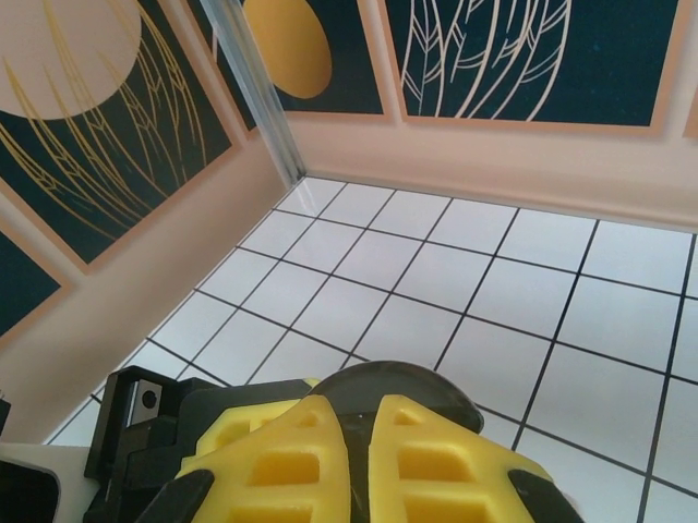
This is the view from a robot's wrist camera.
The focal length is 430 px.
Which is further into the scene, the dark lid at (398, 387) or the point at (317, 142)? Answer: point at (317, 142)
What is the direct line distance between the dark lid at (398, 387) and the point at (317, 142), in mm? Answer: 748
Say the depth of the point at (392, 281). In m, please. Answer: 0.574
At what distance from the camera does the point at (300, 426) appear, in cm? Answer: 7.8
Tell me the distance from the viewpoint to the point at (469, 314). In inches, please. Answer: 19.8
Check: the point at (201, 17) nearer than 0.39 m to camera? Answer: no
